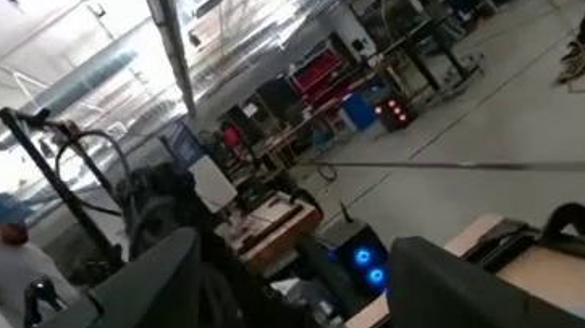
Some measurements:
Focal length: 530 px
Q: Estimate how far the spot at column 210, row 89 lies from the spot at column 28, row 31 in the physical scene. [cm]
A: 195
Q: distance from the spot at column 223, row 0 to the spot at column 516, row 176 (cm)?
A: 322
Q: How far apart, point to point, are the spot at column 453, row 33 and the spot at column 249, row 107 (cm)?
A: 232
